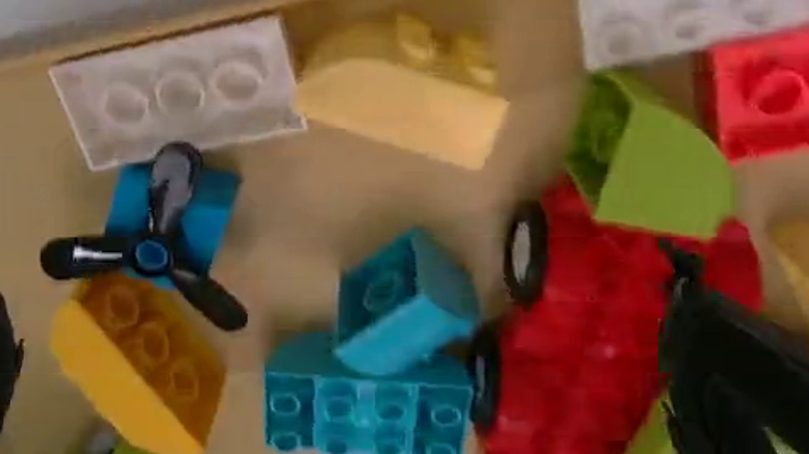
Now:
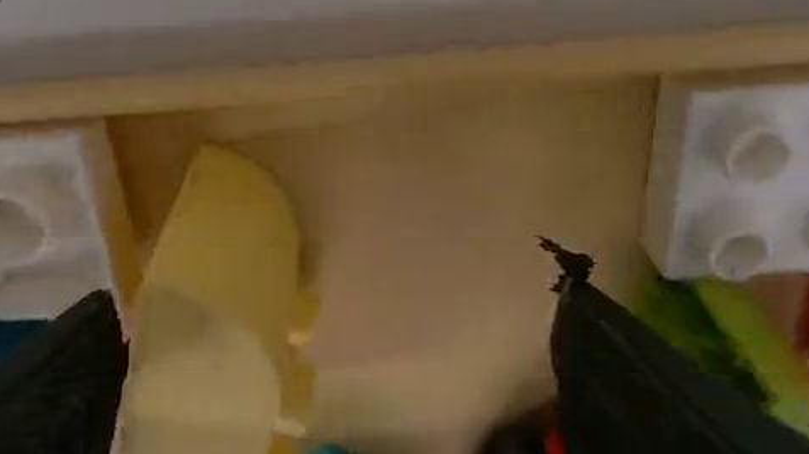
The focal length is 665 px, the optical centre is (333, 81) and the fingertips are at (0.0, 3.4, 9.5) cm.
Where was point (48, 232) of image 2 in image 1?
[261, 85]
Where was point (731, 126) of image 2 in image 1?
out of view
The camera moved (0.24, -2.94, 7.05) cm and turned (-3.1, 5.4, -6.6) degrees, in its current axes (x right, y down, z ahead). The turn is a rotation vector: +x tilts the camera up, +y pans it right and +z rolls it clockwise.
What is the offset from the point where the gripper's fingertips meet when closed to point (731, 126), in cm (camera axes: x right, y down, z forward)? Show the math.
In image 1: out of view, so can't triangulate
Depth: about 9.3 cm
Right of the camera = (x - centre x) * depth / focal length = (731 - 333) * 9.3 / 665 = 5.6 cm
Down from the camera = (y - centre y) * depth / focal length = (126 - 81) * 9.3 / 665 = 0.6 cm
From the fingertips = (right, down, depth) - fingertips = (5.6, 0.6, 9.3) - (0.0, 3.4, 9.5) = (5.6, -2.8, -0.2) cm
Would the fingertips close on that exact spot? no
